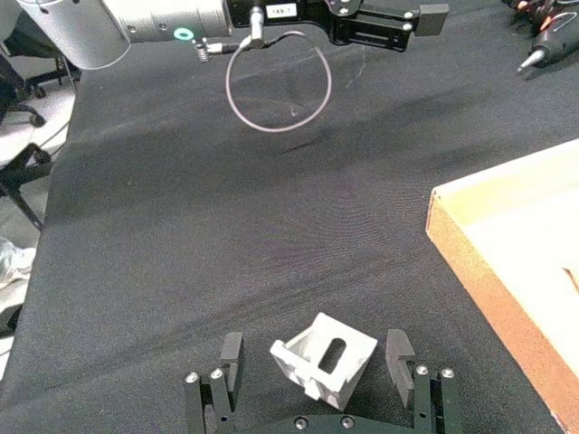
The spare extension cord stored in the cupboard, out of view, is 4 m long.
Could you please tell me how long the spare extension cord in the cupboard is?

4 m long

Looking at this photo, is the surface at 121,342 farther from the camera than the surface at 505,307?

yes

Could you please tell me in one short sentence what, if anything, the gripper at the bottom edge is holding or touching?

The gripper does not appear to be holding anything; its open jaws are on either side of a pale slotted bracket.

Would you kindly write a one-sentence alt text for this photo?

An open gripper hovers over a pale slotted bracket on a dark cloth-covered table, with a robot arm and an open box nearby.

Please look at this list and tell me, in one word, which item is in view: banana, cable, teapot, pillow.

Cable

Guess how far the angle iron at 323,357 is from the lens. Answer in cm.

The depth is 18.5 cm.

